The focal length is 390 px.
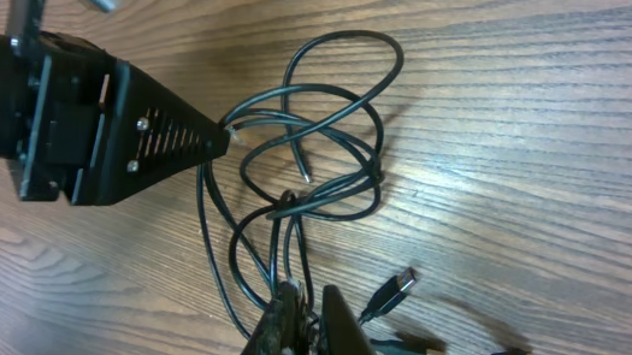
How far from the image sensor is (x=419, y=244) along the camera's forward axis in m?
0.274

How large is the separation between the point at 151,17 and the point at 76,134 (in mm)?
270

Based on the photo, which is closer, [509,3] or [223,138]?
[223,138]

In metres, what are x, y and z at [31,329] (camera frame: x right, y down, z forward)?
(-0.312, 0.166, 0.434)

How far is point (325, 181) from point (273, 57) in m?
0.115

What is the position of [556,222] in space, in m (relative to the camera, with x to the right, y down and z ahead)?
(0.150, 0.028, 0.241)

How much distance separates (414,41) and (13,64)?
237 millimetres

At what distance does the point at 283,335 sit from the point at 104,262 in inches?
15.37

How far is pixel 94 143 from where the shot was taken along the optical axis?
17.0 cm

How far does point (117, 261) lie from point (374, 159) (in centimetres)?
27.7

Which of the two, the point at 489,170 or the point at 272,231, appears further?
the point at 272,231

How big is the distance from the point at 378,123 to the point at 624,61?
15.3 cm

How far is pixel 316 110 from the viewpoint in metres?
0.309

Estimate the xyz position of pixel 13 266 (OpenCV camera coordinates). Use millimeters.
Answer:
(-348, 102, 452)

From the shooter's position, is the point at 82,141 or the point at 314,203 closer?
the point at 82,141

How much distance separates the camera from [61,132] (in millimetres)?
159

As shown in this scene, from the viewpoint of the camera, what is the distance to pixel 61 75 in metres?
0.152

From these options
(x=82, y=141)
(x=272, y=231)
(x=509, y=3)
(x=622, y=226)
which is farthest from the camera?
(x=272, y=231)

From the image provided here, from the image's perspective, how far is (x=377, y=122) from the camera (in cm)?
28.4

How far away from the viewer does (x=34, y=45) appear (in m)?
0.161

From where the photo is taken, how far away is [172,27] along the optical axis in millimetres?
371

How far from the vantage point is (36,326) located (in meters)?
0.431

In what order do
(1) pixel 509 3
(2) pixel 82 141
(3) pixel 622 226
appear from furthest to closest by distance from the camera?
(1) pixel 509 3 → (3) pixel 622 226 → (2) pixel 82 141
